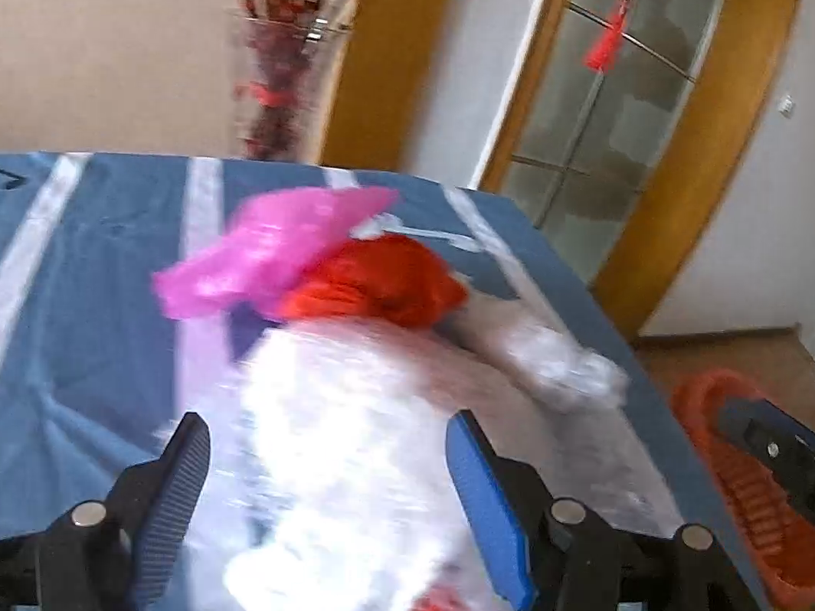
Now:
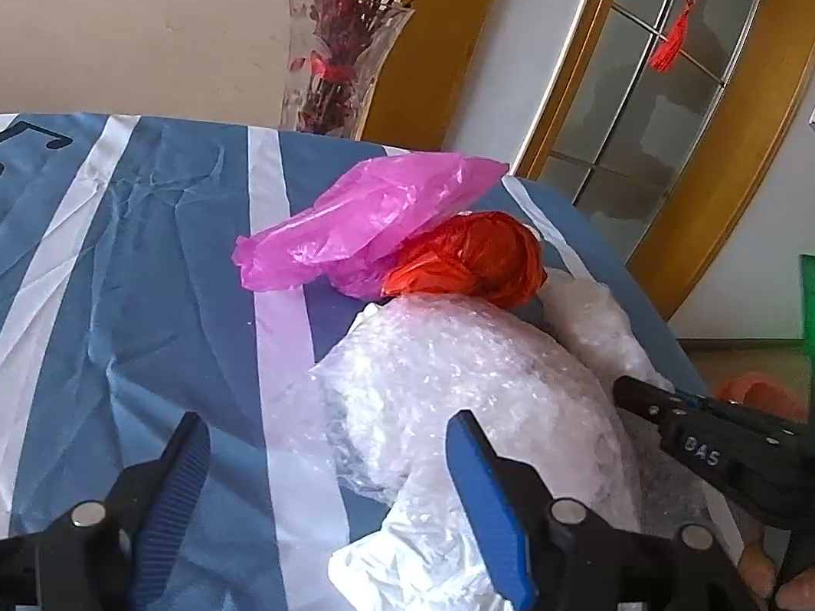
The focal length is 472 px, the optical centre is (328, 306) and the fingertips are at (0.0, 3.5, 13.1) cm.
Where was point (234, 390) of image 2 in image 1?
[154, 411]
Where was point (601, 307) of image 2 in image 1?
[522, 318]
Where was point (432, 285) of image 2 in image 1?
[326, 310]
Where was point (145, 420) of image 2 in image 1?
[74, 439]
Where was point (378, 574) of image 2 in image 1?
[272, 582]
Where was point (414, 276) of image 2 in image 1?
[304, 302]
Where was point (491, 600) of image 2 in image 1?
out of view
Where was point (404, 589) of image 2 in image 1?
[295, 597]
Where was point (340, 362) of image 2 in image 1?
[248, 383]
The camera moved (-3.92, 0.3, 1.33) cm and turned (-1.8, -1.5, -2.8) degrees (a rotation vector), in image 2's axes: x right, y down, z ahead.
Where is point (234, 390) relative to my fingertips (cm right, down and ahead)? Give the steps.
Same point in image 1: (154, 411)
Lens distortion: too large to triangulate
Estimated depth ≈ 20.5 cm
Right of the camera = (x - centre x) · depth / focal length = (234 - 328) · 20.5 / 472 = -4.1 cm
Down from the camera = (y - centre y) · depth / focal length = (390 - 306) · 20.5 / 472 = 3.6 cm
Offset = (right, down, depth) - fingertips = (-4.1, 3.6, 20.5) - (0.0, 3.5, 13.1) = (-4.1, 0.1, 7.4) cm
Between the fingers? no
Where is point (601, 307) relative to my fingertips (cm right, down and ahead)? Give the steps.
Same point in image 1: (522, 318)
Lens distortion: too large to triangulate
Estimated depth ≈ 25.8 cm
Right of the camera ≈ 17.0 cm
Down from the camera ≈ 0.0 cm
Offset = (right, down, depth) - fingertips = (17.0, 0.0, 25.8) - (0.0, 3.5, 13.1) = (17.0, -3.5, 12.7) cm
Between the fingers? no
